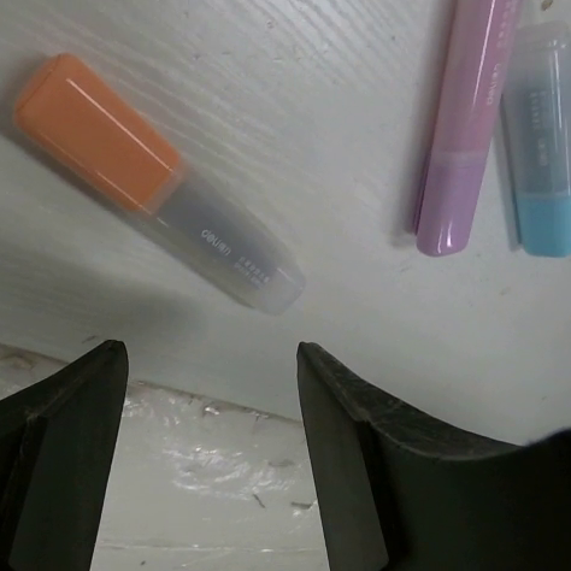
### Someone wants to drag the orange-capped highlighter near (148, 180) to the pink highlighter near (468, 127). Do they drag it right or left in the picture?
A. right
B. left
A

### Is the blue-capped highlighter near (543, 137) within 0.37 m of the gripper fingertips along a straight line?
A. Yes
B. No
A

